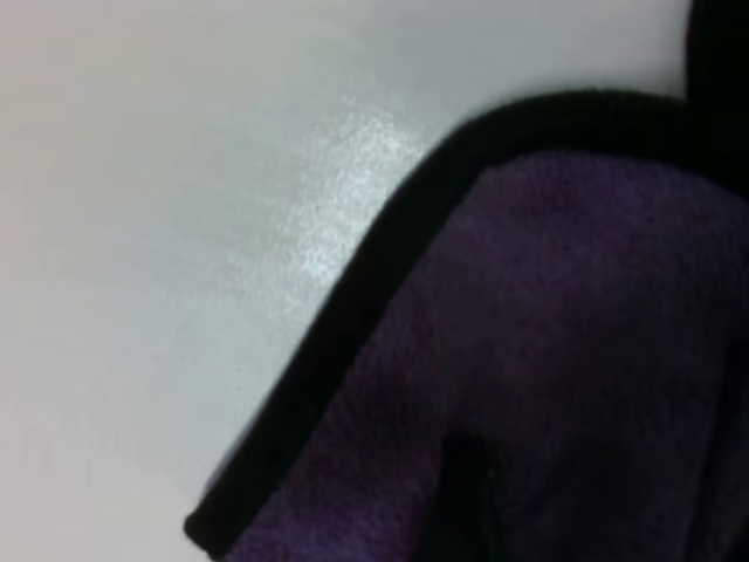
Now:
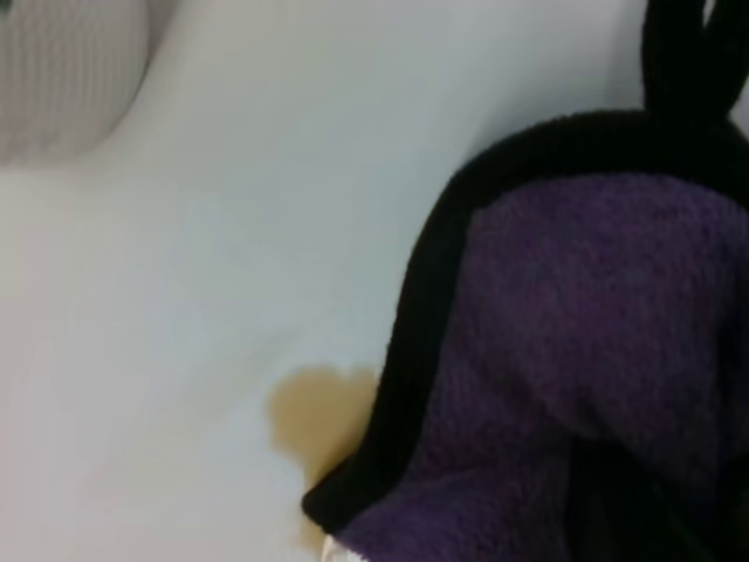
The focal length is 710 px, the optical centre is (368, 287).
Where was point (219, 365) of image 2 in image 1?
out of view
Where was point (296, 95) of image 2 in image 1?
out of view
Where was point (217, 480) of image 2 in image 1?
out of view
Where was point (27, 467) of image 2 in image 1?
out of view
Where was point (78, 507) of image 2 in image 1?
out of view
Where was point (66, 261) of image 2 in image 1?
out of view
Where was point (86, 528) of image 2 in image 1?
out of view
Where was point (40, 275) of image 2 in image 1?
out of view
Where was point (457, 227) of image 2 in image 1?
moved
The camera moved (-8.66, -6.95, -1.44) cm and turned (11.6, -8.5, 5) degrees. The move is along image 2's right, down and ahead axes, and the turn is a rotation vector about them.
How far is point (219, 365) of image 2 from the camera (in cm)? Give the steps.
Same point in image 1: out of view, so can't triangulate
Estimated depth ~ 15.1 cm
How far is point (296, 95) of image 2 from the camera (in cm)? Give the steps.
Same point in image 1: out of view, so can't triangulate
Estimated depth ~ 14.4 cm
